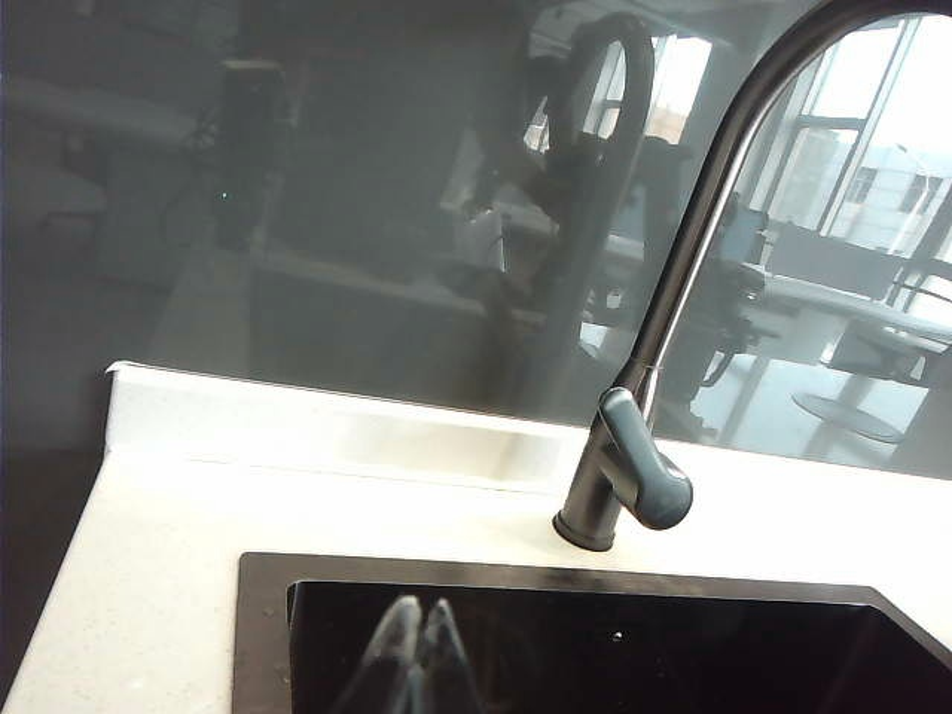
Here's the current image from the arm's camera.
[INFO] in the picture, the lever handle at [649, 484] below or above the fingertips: above
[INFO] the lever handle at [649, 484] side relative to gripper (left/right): right
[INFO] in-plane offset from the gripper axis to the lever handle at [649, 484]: right by 4.2 in, down by 7.5 in
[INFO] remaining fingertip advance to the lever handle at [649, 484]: 10.4 in
